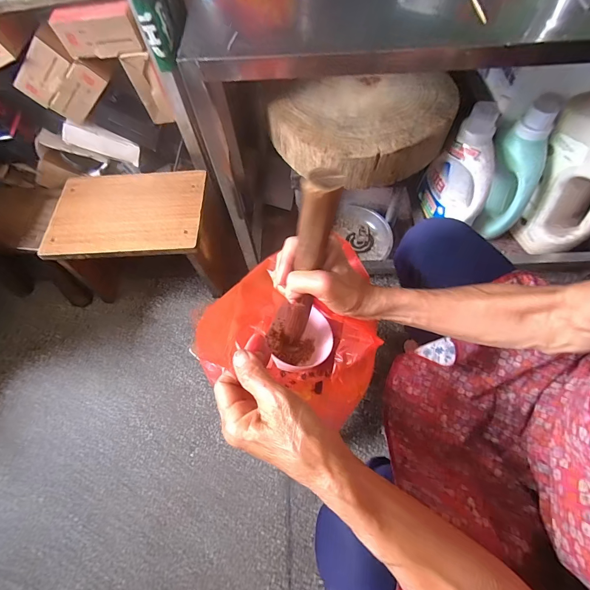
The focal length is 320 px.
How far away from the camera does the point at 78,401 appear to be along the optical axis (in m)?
0.682

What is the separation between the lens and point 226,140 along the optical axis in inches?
25.89

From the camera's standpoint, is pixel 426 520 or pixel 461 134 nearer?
pixel 426 520

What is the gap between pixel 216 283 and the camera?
0.728m

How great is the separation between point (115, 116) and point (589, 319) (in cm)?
77.9

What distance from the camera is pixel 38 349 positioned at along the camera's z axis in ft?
2.431

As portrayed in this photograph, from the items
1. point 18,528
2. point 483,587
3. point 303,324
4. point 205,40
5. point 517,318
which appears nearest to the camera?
point 483,587

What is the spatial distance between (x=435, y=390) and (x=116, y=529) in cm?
60.3

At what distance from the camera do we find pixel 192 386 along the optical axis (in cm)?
68.4

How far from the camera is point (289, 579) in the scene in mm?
533

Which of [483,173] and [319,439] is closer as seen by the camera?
[319,439]

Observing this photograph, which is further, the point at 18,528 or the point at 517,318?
the point at 18,528

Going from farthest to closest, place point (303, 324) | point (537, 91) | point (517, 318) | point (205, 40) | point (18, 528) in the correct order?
point (537, 91) > point (18, 528) > point (205, 40) > point (303, 324) > point (517, 318)

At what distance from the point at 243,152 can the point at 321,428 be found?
0.858m

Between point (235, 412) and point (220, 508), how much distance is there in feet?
1.489

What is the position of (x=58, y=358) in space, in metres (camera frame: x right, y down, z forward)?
(-0.537, 0.145, 0.727)

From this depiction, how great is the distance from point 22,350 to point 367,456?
2.631ft

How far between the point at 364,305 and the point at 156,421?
53.4cm

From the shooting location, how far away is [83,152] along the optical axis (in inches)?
26.38

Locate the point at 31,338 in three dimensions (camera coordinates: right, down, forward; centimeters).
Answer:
(-61.9, 10.4, 75.6)

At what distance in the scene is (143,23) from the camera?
497mm

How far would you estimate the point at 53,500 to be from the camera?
596 millimetres

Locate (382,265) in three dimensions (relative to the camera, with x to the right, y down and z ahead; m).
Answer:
(0.195, -0.066, 0.730)
